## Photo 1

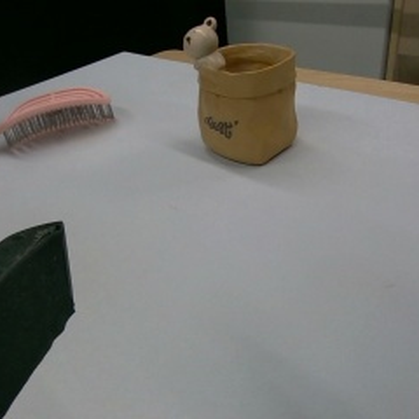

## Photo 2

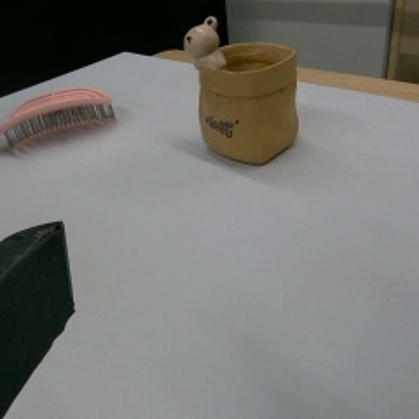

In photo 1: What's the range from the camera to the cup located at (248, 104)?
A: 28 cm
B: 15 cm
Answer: A
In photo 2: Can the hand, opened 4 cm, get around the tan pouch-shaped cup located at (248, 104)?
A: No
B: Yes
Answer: A
